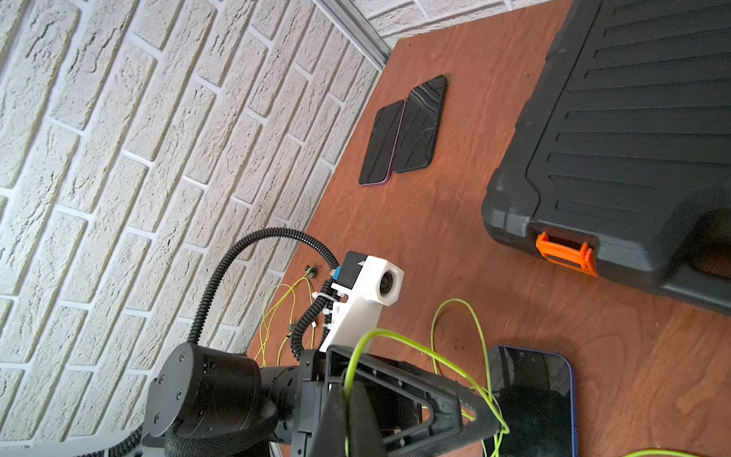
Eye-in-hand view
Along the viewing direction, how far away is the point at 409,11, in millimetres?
543 mm
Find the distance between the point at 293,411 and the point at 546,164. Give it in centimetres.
25.0 cm
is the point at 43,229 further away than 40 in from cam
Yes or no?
No
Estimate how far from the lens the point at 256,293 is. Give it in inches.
25.8 in
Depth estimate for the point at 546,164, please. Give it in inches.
9.3 in
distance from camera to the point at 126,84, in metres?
0.448 m
